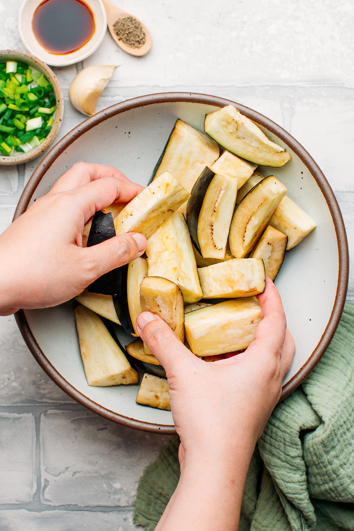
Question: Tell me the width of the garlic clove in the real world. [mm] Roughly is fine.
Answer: 26 mm

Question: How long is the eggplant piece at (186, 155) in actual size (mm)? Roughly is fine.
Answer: 65 mm

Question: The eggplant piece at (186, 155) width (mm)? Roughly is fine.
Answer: 38 mm

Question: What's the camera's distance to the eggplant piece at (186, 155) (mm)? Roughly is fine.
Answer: 418 mm

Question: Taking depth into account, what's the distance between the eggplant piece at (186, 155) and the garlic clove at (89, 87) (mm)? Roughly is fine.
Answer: 105 mm

